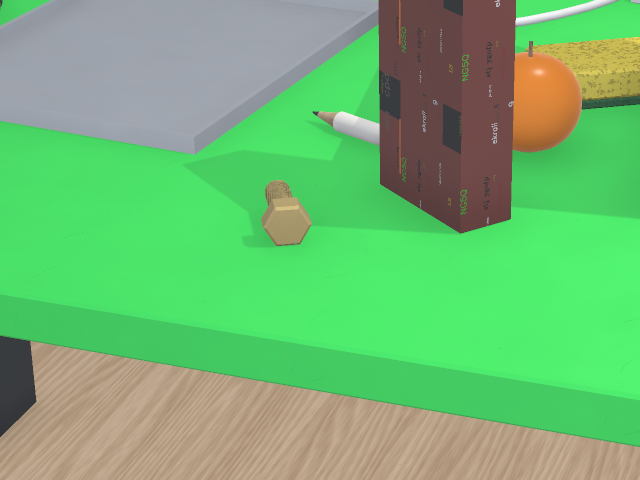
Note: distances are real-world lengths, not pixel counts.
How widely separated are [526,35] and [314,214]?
36.4 centimetres

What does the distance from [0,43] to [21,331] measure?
1.414 ft

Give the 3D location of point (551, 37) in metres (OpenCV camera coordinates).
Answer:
(0.177, -0.155, 1.398)

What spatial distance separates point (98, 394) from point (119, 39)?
0.91m

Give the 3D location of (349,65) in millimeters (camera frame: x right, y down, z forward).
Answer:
(22, -129, 1351)

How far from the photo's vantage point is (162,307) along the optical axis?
3.289 ft

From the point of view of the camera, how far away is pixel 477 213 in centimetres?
108.1

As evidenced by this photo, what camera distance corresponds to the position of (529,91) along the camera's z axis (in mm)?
1154

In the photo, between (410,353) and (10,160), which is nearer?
(410,353)

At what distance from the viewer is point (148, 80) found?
132.2 cm

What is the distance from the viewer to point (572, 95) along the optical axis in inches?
45.84

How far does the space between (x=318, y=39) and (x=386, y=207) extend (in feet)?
1.02

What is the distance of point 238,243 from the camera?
3.527 feet

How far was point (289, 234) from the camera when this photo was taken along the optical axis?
1.07m

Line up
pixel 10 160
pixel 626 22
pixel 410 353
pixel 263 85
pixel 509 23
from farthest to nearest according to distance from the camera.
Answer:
1. pixel 626 22
2. pixel 263 85
3. pixel 10 160
4. pixel 509 23
5. pixel 410 353

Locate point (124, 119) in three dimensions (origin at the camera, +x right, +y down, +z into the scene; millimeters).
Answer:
(-134, -83, 1253)

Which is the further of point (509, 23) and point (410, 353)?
point (509, 23)

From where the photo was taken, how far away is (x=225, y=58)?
4.467 feet

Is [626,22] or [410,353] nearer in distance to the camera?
[410,353]

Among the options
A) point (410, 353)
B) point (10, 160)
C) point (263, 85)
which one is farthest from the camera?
point (263, 85)

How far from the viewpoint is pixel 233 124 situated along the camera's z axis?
4.077 feet

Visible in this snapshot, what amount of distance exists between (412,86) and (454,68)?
1.96 inches

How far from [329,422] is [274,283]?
3.796 ft
